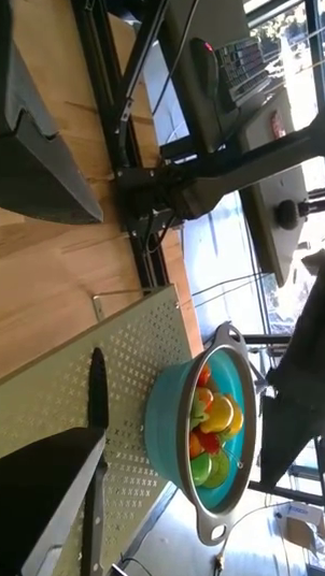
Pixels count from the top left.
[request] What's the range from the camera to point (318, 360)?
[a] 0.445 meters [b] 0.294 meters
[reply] [b] 0.294 meters
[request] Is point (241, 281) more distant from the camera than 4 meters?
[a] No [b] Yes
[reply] [a] No
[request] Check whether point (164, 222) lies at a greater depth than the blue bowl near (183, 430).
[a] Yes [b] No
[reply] [a] Yes
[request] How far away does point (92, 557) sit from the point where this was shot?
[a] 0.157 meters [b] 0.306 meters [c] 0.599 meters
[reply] [b] 0.306 meters
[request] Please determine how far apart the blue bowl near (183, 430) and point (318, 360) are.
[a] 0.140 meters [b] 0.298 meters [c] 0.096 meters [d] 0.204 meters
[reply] [a] 0.140 meters
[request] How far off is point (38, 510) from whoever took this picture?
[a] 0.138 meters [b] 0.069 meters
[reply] [b] 0.069 meters
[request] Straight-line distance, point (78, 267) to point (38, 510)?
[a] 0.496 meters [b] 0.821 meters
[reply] [a] 0.496 meters
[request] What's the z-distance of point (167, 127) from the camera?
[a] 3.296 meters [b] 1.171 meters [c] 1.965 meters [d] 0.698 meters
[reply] [c] 1.965 meters
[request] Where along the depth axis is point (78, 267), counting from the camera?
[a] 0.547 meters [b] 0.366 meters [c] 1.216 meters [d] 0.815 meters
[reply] [a] 0.547 meters
